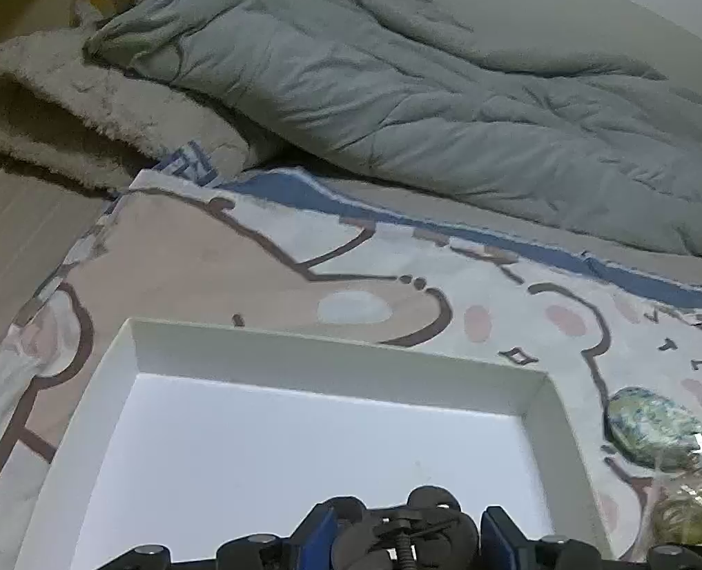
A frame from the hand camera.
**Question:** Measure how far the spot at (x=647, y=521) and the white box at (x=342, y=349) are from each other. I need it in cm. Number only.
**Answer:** 26.2

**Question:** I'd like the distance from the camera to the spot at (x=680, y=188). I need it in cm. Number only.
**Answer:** 73.0

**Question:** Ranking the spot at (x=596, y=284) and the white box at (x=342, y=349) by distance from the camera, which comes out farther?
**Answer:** spot at (x=596, y=284)

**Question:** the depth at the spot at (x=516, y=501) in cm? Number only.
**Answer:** 31.4

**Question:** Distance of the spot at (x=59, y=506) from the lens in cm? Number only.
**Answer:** 23.1

